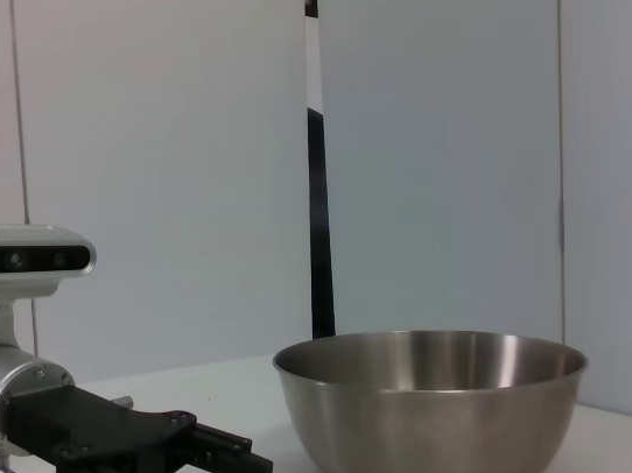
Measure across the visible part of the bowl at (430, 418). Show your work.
True span ≈ 18.2 cm
Edges: (292, 418), (569, 418)
Span in the image = 569 − 292 = 277 px
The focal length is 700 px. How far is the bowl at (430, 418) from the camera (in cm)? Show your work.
Distance from the camera = focal length × true span ÷ span in the image = 700 × 18.2 ÷ 277 = 46.0 cm
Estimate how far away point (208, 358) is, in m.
0.970
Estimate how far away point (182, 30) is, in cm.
91.1
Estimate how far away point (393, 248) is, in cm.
91.6
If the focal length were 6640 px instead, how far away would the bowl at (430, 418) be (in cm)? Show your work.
Distance from the camera = focal length × true span ÷ span in the image = 6640 × 18.2 ÷ 277 = 436.3 cm
